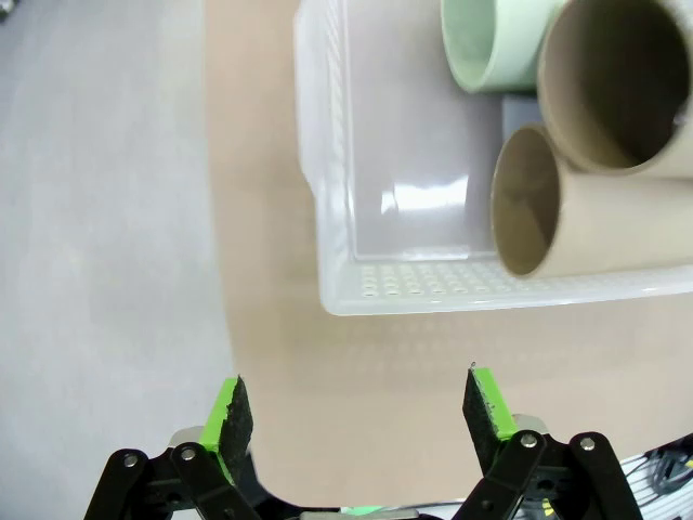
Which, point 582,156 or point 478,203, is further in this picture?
point 478,203

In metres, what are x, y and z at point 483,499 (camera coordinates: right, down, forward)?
(0.031, 0.052, 0.073)

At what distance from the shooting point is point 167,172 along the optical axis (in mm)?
1057

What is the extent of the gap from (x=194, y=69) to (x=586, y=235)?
1138mm

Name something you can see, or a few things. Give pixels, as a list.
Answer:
- basket (337,195)
- mint green cup (493,44)

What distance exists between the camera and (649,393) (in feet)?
0.922

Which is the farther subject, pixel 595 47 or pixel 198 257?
pixel 198 257

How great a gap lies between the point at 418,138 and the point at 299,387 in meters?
0.199

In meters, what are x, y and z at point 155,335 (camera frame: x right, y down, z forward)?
(-0.623, 0.228, 1.167)

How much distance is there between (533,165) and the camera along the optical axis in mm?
223

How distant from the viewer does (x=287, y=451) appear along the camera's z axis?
11.83 inches

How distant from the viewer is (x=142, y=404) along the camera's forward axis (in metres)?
1.224

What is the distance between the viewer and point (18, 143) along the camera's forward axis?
104.7 cm

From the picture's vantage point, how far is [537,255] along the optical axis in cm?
23.5

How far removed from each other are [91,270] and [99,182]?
298 mm

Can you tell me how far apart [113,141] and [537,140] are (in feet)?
4.039

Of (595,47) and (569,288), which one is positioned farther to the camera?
(569,288)

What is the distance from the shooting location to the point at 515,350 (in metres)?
0.275
